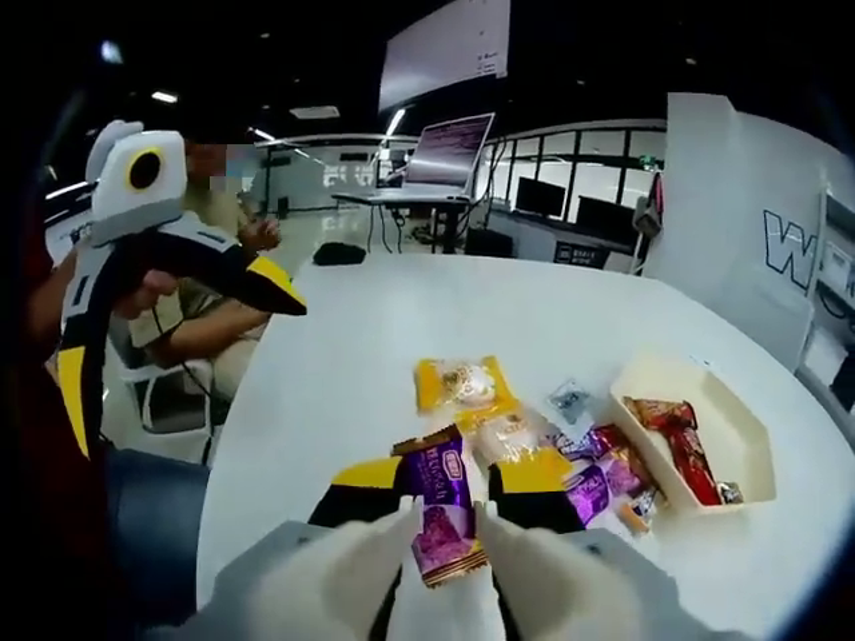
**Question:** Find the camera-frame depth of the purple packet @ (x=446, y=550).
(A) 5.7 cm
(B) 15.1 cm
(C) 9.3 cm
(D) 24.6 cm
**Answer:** (C) 9.3 cm

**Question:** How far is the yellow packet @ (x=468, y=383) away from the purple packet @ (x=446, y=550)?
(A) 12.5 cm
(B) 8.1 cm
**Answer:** (A) 12.5 cm

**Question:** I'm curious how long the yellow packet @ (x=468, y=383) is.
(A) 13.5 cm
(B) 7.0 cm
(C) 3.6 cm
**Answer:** (B) 7.0 cm

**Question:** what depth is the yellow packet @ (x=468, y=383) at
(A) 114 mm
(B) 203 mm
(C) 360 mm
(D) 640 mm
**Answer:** (B) 203 mm

